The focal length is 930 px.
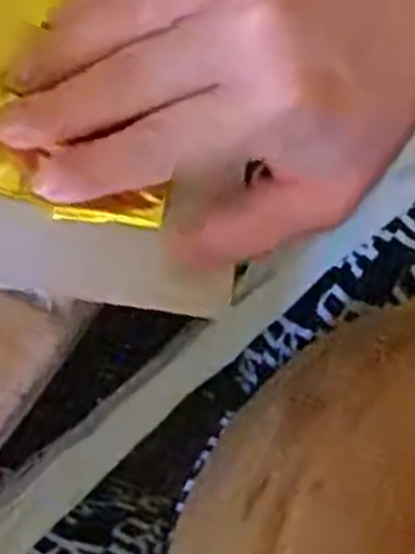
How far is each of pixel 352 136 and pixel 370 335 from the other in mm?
120

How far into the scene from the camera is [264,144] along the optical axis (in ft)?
0.86

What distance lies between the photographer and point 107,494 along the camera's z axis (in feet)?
1.71

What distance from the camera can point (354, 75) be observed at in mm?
269

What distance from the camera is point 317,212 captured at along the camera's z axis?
0.917 ft

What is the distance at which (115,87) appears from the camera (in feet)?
0.91

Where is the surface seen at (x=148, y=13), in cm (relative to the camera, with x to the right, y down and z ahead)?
(-1.7, -7.7, 27.0)

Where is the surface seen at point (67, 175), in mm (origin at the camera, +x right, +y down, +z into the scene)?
(-43, -32, 287)

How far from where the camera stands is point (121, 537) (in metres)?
0.49

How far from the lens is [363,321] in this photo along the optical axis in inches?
15.10

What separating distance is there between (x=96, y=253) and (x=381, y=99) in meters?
0.10

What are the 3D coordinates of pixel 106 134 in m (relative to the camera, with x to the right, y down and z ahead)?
(-0.031, -0.043, 0.280)

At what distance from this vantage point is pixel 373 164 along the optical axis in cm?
28.2

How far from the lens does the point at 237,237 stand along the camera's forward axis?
28.2cm
